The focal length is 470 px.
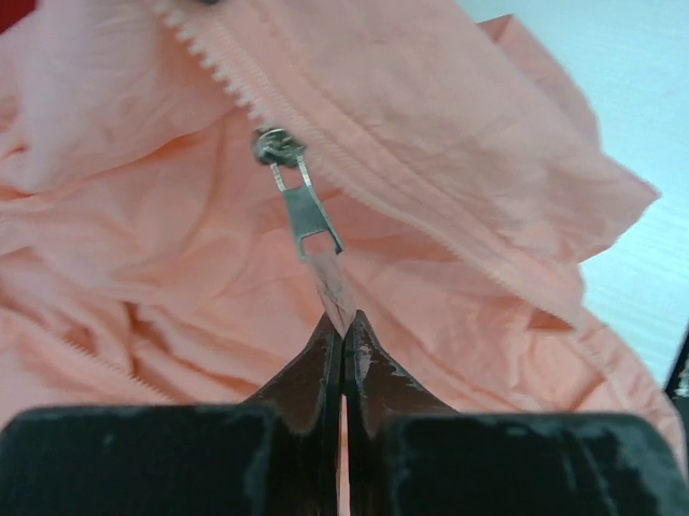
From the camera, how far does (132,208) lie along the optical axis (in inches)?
8.86

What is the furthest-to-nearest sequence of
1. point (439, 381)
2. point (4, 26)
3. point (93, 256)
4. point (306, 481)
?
point (4, 26)
point (439, 381)
point (93, 256)
point (306, 481)

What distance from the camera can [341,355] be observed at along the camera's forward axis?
0.342 ft

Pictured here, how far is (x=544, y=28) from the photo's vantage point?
0.257 meters

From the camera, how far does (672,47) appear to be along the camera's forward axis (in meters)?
0.245

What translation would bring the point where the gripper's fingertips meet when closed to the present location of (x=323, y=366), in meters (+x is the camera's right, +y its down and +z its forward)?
(-0.005, 0.003, -0.053)

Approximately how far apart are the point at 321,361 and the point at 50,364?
9.14 inches

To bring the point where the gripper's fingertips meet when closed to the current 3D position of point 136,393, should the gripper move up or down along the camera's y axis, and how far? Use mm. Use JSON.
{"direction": "down", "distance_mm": 57}

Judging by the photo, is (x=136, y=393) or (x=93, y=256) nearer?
(x=93, y=256)

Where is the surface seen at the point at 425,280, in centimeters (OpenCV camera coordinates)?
(4.2, 1.2, 24.3)

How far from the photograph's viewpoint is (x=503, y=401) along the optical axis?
241mm

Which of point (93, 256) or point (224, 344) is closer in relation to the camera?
point (93, 256)

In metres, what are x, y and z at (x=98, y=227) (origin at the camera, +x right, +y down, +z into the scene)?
(-0.119, -0.015, 0.226)

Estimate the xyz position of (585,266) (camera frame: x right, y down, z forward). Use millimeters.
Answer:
(132, 5, 252)

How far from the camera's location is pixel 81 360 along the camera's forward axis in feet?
0.855

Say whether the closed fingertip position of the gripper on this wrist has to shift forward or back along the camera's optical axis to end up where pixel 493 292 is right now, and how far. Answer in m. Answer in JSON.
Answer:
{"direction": "forward", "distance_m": 0.089}

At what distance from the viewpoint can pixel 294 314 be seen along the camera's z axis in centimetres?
25.6

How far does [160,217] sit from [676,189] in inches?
10.62

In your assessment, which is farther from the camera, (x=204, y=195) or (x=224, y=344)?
(x=224, y=344)

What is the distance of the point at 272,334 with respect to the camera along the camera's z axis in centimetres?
25.8

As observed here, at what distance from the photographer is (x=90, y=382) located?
258 mm

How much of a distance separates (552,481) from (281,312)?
232mm

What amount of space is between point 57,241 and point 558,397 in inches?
10.68

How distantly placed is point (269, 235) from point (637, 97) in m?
0.215

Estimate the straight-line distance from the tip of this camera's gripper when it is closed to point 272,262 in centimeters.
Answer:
11.9

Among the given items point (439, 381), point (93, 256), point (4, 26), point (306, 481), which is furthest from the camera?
point (4, 26)

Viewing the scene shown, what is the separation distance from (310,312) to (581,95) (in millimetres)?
190
